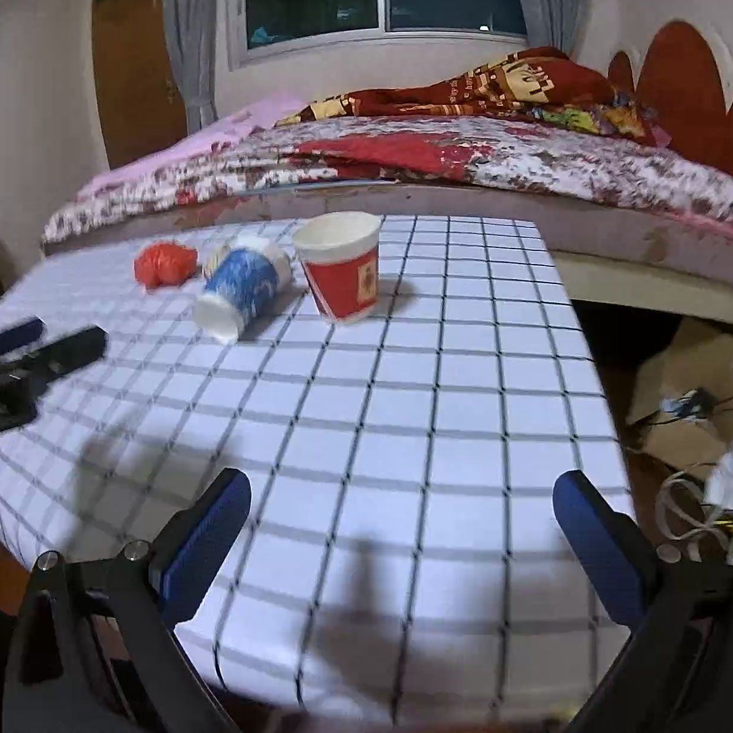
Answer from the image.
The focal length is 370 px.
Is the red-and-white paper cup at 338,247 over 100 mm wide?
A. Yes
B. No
B
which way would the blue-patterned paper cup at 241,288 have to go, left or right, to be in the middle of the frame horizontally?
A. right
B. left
A
